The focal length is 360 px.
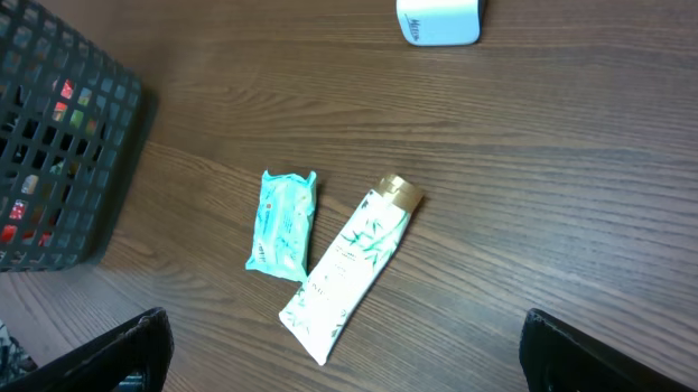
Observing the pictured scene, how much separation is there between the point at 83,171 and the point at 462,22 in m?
0.578

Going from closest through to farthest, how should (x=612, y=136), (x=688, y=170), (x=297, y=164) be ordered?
(x=688, y=170)
(x=612, y=136)
(x=297, y=164)

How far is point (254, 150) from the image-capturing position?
52.1 cm

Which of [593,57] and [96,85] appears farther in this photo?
[96,85]

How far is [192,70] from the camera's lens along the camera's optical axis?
2.121 ft

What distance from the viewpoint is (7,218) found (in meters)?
0.483

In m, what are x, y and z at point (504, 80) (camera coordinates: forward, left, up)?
(0.388, -0.166, 0.124)

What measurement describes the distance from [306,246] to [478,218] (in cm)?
19.2

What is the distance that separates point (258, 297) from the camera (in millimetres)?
451

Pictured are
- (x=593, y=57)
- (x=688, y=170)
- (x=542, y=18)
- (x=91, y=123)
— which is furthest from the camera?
(x=91, y=123)

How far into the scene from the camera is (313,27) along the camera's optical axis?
53.8 cm

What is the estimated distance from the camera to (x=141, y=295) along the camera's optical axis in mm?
545

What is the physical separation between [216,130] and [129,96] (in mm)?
174

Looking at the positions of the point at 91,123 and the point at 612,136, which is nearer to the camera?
the point at 612,136

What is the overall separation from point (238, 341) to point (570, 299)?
0.365 meters

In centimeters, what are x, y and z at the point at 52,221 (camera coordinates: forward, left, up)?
(53.0, 44.3, -3.8)

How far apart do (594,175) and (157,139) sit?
64.4cm

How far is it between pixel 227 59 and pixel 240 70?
44mm

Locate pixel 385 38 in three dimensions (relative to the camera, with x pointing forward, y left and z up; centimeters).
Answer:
(47.3, -4.8, 20.6)

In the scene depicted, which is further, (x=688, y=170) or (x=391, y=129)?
(x=391, y=129)

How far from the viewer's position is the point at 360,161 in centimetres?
43.9

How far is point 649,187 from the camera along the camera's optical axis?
1.009 ft

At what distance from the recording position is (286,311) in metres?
0.411
